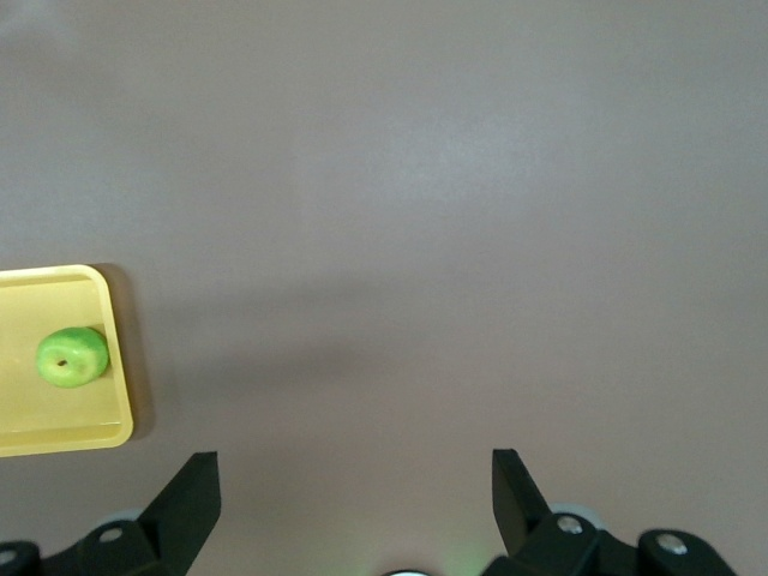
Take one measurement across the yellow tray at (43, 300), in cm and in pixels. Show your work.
True size: about 26.4 cm
Opposite edges: (51, 266), (67, 450)
Size in the image = sqrt((67 - 51)^2 + (450 - 266)^2) = 185 px
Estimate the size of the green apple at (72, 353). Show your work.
True size: about 7.7 cm
Opposite edges: (72, 328), (72, 387)
Size in the image = 387 - 328 = 59 px
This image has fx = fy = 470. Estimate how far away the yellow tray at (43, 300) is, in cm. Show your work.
Distance = focal length * true size / size in the image = 470 * 26.4 / 185 = 67.1 cm
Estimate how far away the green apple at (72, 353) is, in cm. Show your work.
Distance = focal length * true size / size in the image = 470 * 7.7 / 59 = 61.3 cm
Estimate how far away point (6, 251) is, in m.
0.64
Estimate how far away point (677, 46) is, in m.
0.60
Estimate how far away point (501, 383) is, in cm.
67.3
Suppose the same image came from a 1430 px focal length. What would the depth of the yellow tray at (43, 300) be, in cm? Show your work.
Distance = focal length * true size / size in the image = 1430 * 26.4 / 185 = 204.1 cm
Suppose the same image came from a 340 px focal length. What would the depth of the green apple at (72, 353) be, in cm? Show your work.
Distance = focal length * true size / size in the image = 340 * 7.7 / 59 = 44.4 cm
